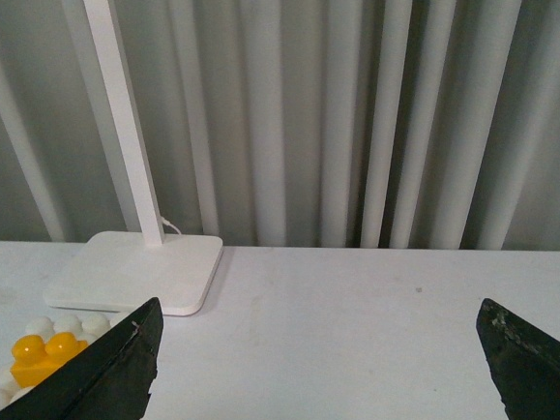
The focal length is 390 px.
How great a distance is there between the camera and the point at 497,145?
0.54 m

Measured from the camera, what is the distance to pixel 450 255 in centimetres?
58.6

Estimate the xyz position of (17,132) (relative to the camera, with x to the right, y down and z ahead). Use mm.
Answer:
(-400, -119, 587)

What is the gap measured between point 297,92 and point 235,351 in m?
0.35

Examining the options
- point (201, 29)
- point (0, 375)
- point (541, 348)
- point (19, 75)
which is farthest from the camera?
point (19, 75)

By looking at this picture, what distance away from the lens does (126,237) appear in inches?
23.91

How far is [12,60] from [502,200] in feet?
2.41

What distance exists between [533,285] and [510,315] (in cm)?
52.7

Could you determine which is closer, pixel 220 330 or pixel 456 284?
pixel 220 330

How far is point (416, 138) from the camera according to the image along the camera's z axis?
522mm

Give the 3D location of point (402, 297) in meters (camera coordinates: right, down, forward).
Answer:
(0.161, 0.115, 0.502)

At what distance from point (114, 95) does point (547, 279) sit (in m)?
0.62

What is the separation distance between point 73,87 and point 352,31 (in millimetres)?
409

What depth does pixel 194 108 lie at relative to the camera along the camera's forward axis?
0.54 m

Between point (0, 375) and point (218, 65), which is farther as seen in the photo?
point (218, 65)

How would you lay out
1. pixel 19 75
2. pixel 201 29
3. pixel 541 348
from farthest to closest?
pixel 19 75 → pixel 201 29 → pixel 541 348

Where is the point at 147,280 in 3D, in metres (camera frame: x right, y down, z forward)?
(-0.177, 0.094, 0.512)

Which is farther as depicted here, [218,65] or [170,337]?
[218,65]

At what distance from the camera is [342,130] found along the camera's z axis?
543mm

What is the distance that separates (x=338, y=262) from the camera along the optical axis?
57.6 cm

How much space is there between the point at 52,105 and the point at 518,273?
0.73m

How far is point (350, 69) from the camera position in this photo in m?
0.50

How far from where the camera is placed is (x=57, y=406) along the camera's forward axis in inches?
2.46
